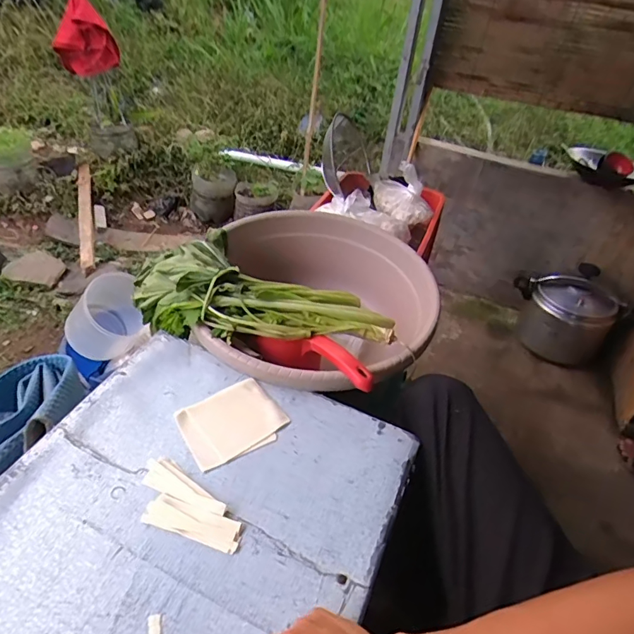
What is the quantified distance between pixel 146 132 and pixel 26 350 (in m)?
1.325

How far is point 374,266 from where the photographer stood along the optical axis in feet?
2.984

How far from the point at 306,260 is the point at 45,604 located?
69.7 cm

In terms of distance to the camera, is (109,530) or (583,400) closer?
(109,530)

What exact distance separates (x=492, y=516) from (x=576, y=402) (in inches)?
58.93

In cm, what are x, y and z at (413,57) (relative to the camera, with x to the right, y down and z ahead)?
(29.0, -78.1, 139.5)

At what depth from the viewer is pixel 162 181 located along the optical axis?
2490 mm

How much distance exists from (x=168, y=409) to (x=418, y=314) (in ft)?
1.465

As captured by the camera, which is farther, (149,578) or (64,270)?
(64,270)

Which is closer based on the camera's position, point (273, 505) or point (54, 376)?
point (273, 505)

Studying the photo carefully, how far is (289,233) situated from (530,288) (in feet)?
4.481

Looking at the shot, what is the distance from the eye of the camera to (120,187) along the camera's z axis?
243.0cm

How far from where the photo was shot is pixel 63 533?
0.474 metres

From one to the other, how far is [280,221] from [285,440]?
18.10 inches

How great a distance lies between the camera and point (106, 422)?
1.892 feet

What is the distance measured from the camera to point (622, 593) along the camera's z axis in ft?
1.113

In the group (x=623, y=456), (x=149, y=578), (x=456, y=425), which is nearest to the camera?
(x=149, y=578)

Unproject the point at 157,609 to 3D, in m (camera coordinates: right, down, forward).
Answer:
(-0.149, 0.272, 0.432)

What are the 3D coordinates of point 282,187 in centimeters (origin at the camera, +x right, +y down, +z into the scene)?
(-19.3, -72.8, 260.1)

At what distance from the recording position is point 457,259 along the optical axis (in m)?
2.116

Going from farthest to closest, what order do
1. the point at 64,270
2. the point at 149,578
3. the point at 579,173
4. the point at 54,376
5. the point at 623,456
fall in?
the point at 64,270, the point at 579,173, the point at 623,456, the point at 54,376, the point at 149,578

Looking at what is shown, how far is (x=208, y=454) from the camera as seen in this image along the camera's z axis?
55.7 cm

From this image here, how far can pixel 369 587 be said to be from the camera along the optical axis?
46.6 centimetres
